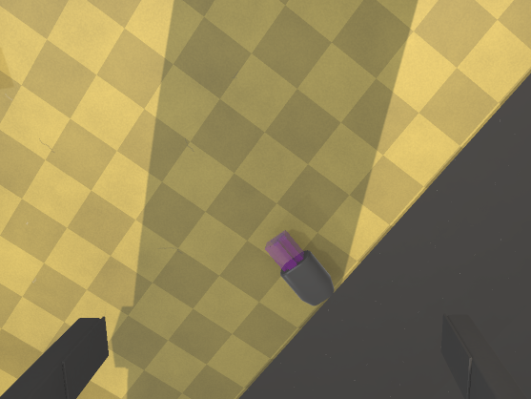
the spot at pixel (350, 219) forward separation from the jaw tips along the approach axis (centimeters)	8.6
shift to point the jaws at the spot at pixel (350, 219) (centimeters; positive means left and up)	(-2.9, 0.8)
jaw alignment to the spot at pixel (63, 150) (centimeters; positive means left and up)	(10.4, 4.1)
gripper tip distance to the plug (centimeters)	7.9
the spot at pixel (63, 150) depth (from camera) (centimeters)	20.2
